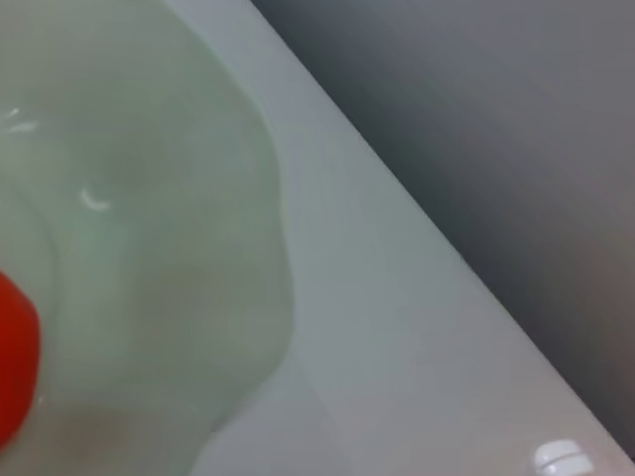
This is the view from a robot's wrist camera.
Calculate the distance from the spot at column 556, row 191 to the spot at column 603, row 194.
1: 0.041 metres
2: 0.021 metres
2
What is the depth value of the spot at column 476, row 298?
1: 0.392 metres
2: 0.791 metres
3: 0.096 metres
4: 0.194 metres
1
Which object, the spot at column 122, row 106 or the spot at column 556, row 191, has more distance to the camera?
1: the spot at column 122, row 106
2: the spot at column 556, row 191
2
